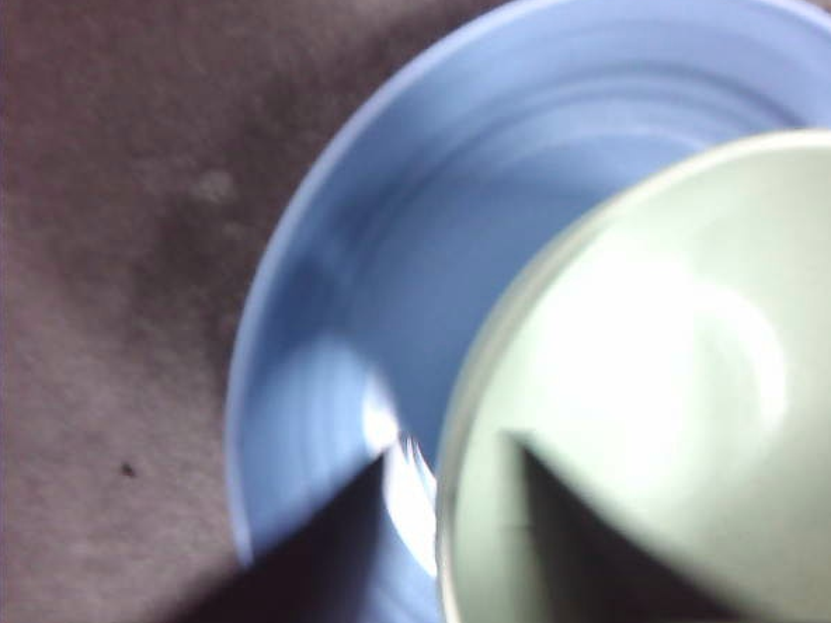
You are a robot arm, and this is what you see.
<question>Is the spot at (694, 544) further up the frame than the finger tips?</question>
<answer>no</answer>
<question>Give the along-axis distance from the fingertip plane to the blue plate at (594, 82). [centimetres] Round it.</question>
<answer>7 centimeters</answer>
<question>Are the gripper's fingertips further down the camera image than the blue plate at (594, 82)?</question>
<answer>yes</answer>
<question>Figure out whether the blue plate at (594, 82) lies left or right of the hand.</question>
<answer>right</answer>
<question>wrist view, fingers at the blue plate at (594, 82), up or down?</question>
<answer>up</answer>
